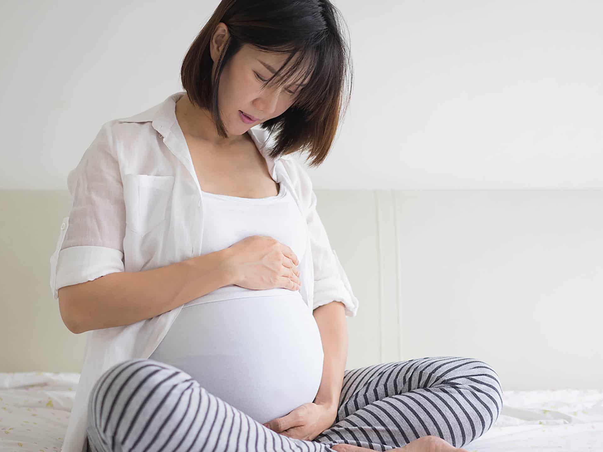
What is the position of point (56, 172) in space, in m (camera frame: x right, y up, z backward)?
(-0.66, 0.14, -1.65)

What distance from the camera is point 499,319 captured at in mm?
1557

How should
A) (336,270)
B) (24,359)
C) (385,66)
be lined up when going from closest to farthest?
(336,270)
(24,359)
(385,66)

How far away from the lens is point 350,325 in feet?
5.08

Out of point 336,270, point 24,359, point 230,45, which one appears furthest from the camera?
point 24,359

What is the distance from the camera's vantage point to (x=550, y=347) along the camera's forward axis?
1546mm

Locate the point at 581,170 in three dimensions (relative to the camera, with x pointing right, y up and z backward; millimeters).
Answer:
(780, 156, -1781)

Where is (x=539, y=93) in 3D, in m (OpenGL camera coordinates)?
(0.66, 0.37, -1.77)

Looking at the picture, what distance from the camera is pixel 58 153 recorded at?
165 centimetres

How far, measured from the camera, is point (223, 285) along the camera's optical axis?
87cm

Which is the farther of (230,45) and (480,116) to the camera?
(480,116)

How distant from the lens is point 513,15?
5.80ft

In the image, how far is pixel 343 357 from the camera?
3.48 ft

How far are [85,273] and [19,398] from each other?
0.67m

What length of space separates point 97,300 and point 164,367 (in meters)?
0.20

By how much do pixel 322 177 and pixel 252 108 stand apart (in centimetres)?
80

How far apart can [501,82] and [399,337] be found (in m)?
0.77

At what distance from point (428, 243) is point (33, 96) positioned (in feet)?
3.65

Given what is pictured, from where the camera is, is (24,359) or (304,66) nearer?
(304,66)

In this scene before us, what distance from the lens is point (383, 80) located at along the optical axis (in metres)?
1.74

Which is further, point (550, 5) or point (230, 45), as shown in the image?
point (550, 5)

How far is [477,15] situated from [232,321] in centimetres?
130

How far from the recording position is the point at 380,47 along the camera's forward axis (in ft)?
5.71
